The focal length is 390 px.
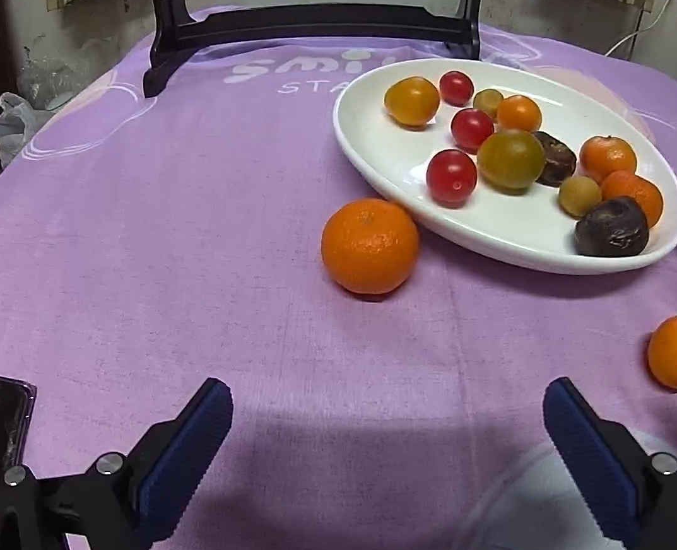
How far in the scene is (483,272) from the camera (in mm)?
191

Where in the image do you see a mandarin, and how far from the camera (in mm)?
(370, 246), 165 mm

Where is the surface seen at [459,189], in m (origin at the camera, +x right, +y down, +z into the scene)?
(0.065, -0.047, 0.199)

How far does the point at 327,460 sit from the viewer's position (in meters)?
0.137

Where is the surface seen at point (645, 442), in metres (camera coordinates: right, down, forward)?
(0.139, 0.079, 0.125)

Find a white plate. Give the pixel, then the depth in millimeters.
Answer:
(519, 251), 154 millimeters

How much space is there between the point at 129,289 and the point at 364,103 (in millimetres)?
202

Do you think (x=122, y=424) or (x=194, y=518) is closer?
(x=194, y=518)

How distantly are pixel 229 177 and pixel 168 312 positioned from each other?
0.342 feet

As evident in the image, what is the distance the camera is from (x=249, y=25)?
36.9 cm

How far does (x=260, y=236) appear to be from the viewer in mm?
211

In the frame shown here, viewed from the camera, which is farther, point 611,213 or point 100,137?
point 100,137

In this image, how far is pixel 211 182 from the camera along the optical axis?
0.241 m

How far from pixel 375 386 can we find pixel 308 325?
1.64 inches

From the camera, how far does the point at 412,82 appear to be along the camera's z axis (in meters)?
0.258

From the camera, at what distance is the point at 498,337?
16.7 centimetres

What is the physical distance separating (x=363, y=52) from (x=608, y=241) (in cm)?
33.2

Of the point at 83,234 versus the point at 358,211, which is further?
the point at 83,234

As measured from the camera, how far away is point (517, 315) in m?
0.174
